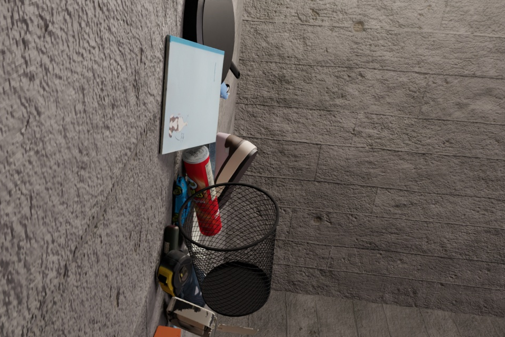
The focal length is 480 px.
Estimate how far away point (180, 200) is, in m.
0.941
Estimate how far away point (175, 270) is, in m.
0.835
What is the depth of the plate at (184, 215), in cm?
112.0
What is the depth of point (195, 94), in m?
0.847
